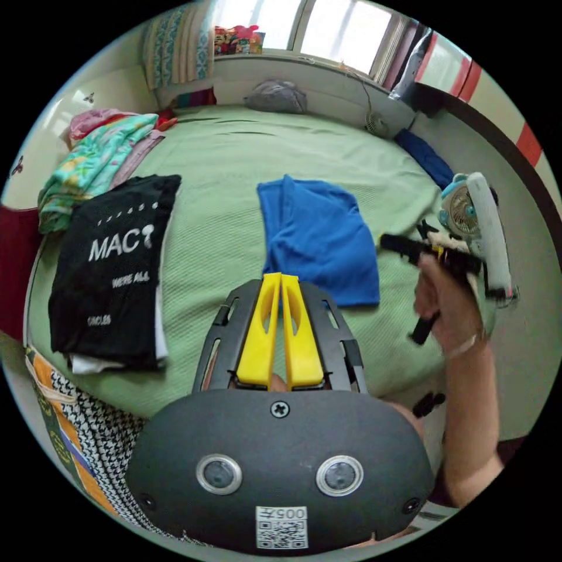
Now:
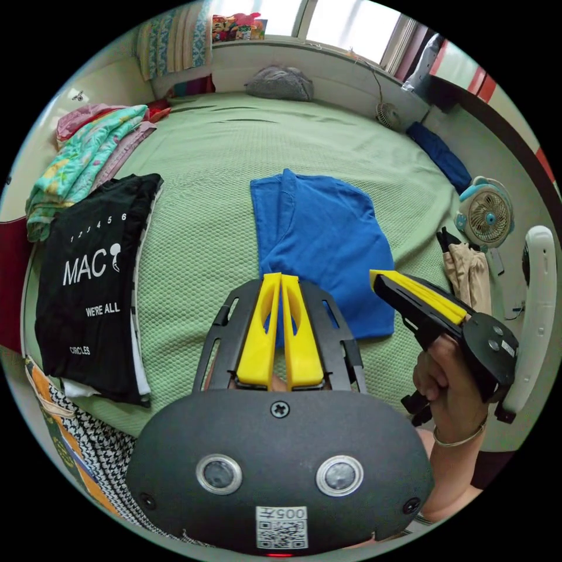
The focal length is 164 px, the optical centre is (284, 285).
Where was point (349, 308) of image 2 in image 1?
[338, 282]
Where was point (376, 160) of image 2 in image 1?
[363, 166]
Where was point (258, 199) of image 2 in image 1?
[264, 198]
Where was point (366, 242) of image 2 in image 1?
[351, 230]
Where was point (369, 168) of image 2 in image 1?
[356, 173]
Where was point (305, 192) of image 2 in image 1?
[302, 193]
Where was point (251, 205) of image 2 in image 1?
[258, 202]
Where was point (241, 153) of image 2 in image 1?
[247, 161]
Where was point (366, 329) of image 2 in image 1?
[355, 298]
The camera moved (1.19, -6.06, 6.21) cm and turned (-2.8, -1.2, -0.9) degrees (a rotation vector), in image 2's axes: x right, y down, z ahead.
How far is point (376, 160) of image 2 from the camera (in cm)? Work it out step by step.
Same point in image 1: (363, 166)
Lens distortion: too large to triangulate
Depth by eye: about 45.2 cm
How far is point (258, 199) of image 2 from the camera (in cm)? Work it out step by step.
Same point in image 1: (264, 198)
Lens distortion: too large to triangulate
Depth by eye: about 28.7 cm
